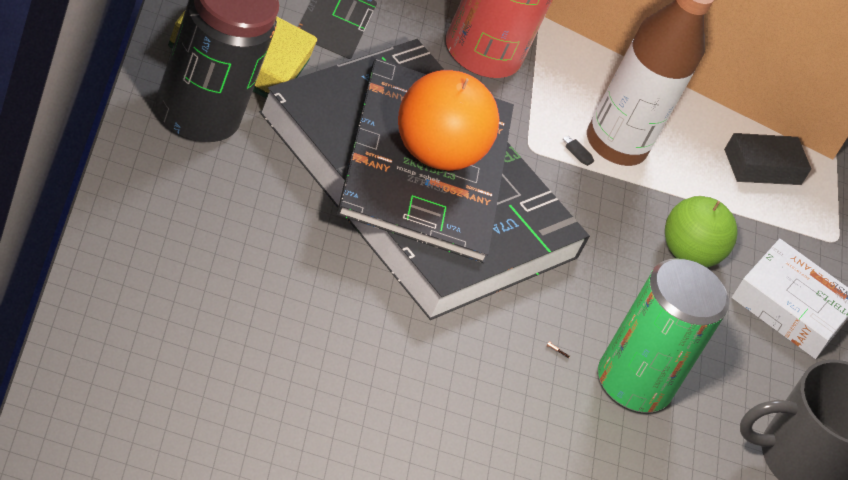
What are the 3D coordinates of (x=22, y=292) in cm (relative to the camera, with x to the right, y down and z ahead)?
(-39.8, 5.2, 240.8)

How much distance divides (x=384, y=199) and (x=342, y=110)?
0.356 ft

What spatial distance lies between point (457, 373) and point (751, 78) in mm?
469

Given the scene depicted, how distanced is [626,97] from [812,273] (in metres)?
0.219

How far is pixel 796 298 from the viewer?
6.736 feet

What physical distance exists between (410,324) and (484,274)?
0.243 feet

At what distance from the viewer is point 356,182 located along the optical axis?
196.0 centimetres

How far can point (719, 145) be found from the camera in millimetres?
2193

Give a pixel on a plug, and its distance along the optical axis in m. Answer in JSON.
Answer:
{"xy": [578, 151], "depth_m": 2.118}

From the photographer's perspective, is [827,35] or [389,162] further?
[827,35]

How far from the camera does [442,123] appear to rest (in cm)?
194.4

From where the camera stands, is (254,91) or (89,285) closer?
(89,285)

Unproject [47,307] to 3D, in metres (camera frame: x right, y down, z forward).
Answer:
(-0.284, 0.051, 1.829)

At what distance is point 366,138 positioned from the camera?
199.7 cm

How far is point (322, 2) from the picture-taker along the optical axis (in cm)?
215.3

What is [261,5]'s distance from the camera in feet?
6.288

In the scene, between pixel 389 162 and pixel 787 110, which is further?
pixel 787 110

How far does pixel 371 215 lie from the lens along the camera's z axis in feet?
6.366

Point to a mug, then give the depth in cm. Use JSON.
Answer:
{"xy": [800, 431], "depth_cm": 191.1}
